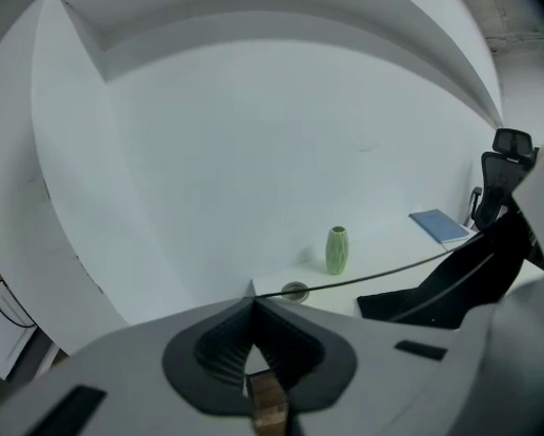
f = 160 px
Relative to the camera, the spot at pixel x=344, y=226 sits at a depth of 44 centimetres.
Comparing how far the spot at pixel x=144, y=190 and the spot at pixel x=376, y=195 are from the camera, the farther is the spot at pixel x=376, y=195.
From the camera's viewpoint, the closer of the spot at pixel x=313, y=241 and the spot at pixel x=134, y=193 is the spot at pixel x=134, y=193.
